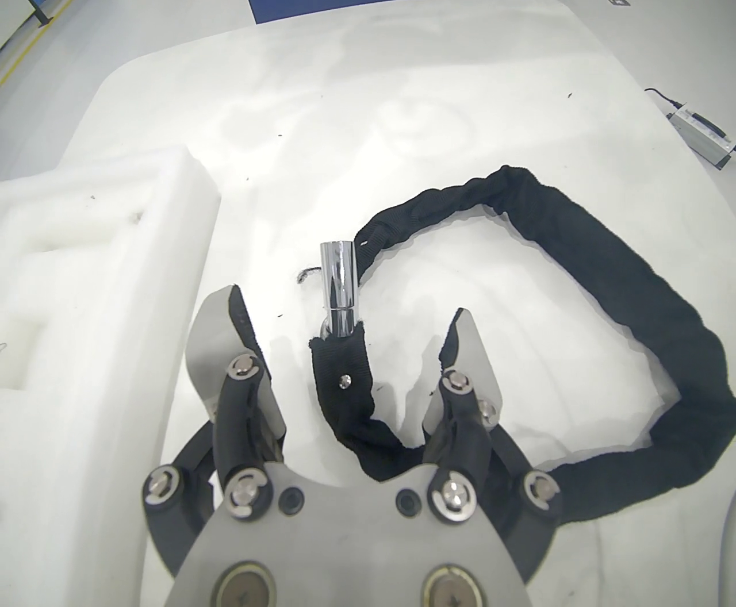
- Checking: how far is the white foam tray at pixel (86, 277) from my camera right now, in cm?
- The white foam tray at pixel (86, 277) is at a depth of 16.8 cm.
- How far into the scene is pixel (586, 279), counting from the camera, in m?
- The depth of pixel (586, 279) is 0.156 m.
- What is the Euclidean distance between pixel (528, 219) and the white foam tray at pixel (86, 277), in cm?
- A string stretched from pixel (528, 219) to the white foam tray at pixel (86, 277) would measure 28.3 cm.
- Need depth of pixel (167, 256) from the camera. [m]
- Measured from the camera, pixel (167, 256) is 0.166 m away.
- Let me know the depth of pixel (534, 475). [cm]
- The distance from the camera to pixel (534, 475) is 7.0 cm.
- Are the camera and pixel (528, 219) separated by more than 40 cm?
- No.
